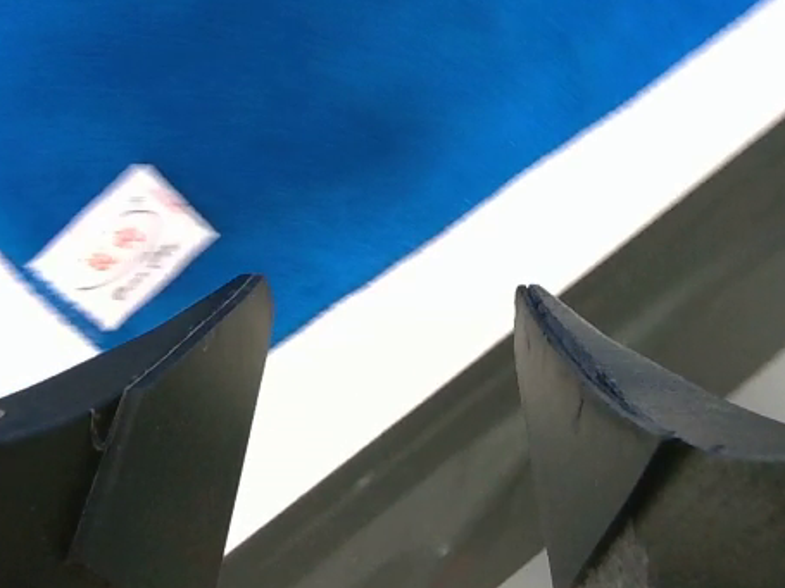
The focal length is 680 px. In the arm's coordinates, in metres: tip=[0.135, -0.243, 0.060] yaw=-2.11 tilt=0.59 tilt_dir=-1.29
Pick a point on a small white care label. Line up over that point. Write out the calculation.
Small white care label: pixel (125, 245)
Spot straight below the gripper: (331, 218)
Gap right in the picture ≈ -0.052 m
Gap up in the picture ≈ 0.001 m
Picture right, in the arm's axes = (cos(yaw), sin(yaw)) = (cos(-2.11), sin(-2.11)) = (-0.513, -0.858)
Picture up, in the arm's axes = (-sin(yaw), cos(yaw)) = (0.858, -0.513)
Move = gap right · picture right + gap up · picture up = -0.052 · (-0.513, -0.858) + 0.001 · (0.858, -0.513) = (0.028, 0.044) m
Target = tip + move = (0.135, -0.243) + (0.028, 0.044) = (0.163, -0.199) m
Length of the move = √(0.028² + 0.044²) = 0.052 m
Lined up before the move (within 0.02 m)? 0.052 ≥ 0.02, so no
